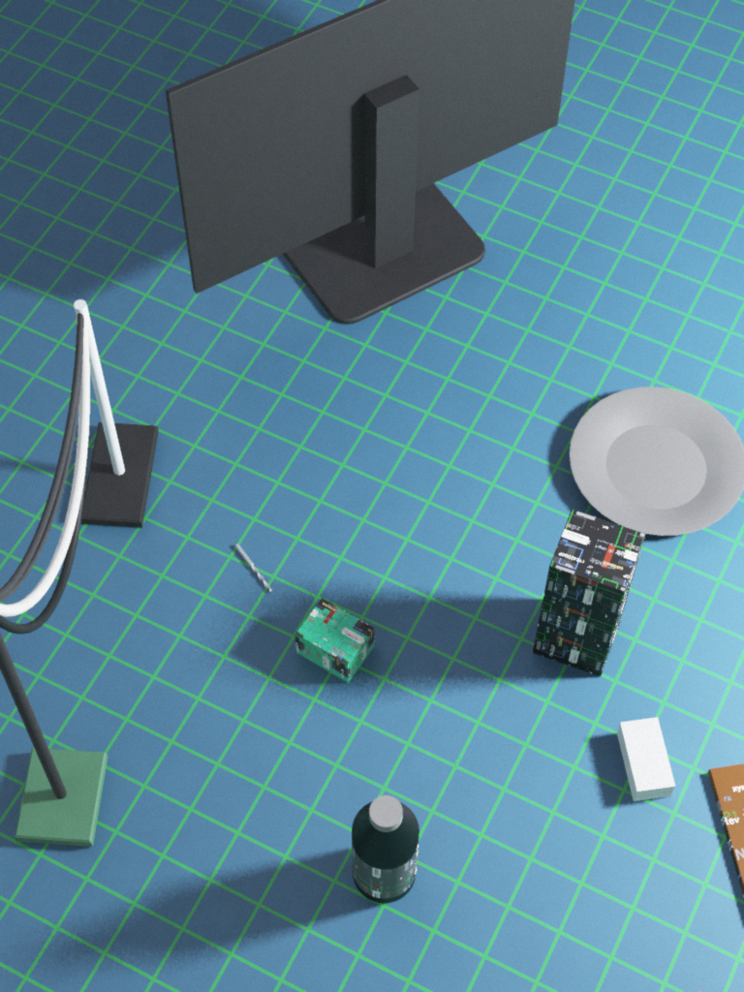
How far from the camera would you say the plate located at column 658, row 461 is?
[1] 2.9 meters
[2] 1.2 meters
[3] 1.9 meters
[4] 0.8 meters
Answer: [3]
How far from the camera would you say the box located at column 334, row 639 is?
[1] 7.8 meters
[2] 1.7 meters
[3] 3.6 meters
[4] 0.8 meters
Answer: [2]
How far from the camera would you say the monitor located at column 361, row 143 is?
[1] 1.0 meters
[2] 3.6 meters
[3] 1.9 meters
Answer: [3]
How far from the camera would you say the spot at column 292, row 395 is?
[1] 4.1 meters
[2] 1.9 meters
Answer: [2]
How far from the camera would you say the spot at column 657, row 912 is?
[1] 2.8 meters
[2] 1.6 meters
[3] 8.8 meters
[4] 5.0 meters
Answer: [2]
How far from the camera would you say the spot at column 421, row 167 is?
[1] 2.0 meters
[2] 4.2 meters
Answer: [1]
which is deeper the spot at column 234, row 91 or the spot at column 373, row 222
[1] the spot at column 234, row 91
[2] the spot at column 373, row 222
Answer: [2]
